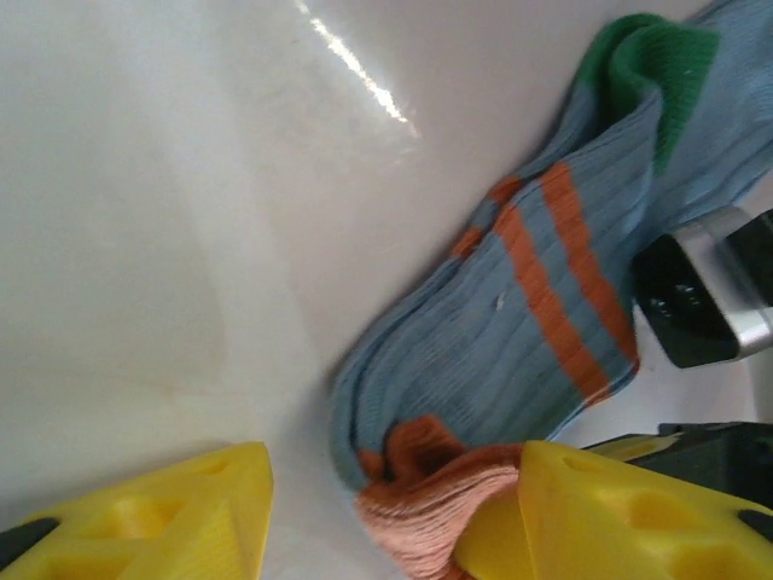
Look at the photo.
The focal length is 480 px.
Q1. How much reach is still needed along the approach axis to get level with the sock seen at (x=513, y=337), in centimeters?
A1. I'd say 4.5 cm.

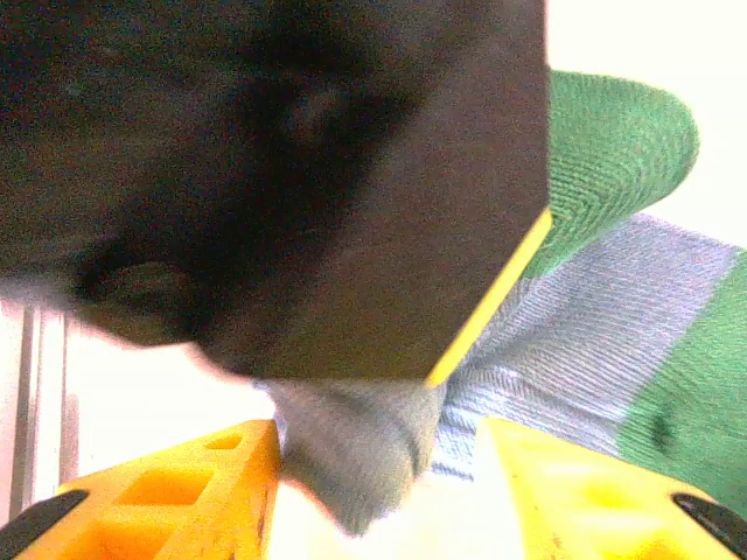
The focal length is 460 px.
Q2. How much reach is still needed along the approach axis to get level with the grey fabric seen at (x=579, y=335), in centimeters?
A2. I'd say 2.6 cm.

